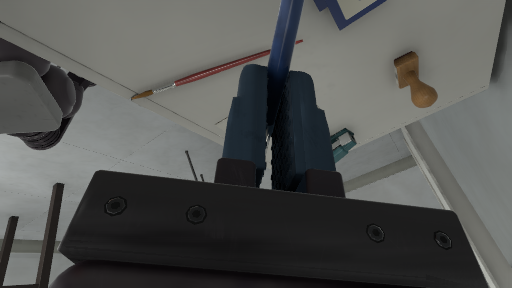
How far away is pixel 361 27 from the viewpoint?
33.5 cm

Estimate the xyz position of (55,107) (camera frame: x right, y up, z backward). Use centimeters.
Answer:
(-47.0, 8.6, -64.2)

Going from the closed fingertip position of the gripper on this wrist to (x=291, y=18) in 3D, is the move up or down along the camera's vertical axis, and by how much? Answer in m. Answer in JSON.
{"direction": "up", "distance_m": 0.025}

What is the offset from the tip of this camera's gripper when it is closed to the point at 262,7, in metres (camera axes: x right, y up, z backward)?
(0.000, 0.122, -0.156)

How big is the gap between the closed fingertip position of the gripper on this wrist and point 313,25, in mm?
229

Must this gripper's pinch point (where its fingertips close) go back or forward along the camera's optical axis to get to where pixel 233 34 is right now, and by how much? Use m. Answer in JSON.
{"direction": "forward", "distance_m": 0.176}

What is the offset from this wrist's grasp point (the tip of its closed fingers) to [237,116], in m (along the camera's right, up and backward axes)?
(-0.013, -0.011, 0.037)

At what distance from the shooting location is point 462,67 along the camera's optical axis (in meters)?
0.449

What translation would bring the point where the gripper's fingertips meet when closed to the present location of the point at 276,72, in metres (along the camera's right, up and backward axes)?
(0.002, 0.009, 0.017)

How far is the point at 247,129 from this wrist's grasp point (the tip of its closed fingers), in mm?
44

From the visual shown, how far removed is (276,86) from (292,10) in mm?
30

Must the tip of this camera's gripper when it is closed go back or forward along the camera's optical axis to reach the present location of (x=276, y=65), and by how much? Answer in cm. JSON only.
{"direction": "back", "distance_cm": 1.9}

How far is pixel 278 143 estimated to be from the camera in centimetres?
11.7

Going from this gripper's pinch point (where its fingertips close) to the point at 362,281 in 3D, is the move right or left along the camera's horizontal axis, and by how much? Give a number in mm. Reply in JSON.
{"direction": "right", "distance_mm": 17}

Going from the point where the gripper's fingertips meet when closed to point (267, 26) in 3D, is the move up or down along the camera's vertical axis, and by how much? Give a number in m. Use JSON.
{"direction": "up", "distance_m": 0.111}

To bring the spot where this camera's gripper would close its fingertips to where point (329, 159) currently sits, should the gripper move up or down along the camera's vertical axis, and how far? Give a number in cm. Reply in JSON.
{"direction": "down", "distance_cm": 2.6}

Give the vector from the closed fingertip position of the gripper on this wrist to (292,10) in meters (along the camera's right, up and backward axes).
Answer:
(0.006, 0.027, 0.031)

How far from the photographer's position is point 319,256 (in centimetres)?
6.1

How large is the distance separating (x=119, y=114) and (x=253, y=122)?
5.366 ft
